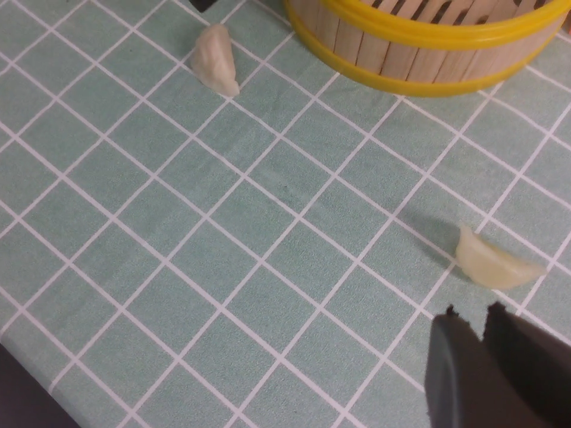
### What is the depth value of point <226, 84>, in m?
0.385 m

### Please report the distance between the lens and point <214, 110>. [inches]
15.3 in

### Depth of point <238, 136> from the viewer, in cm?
38.1 cm

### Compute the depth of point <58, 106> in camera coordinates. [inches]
15.1 in

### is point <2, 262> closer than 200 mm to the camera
no

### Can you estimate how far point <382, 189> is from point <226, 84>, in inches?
5.2 in

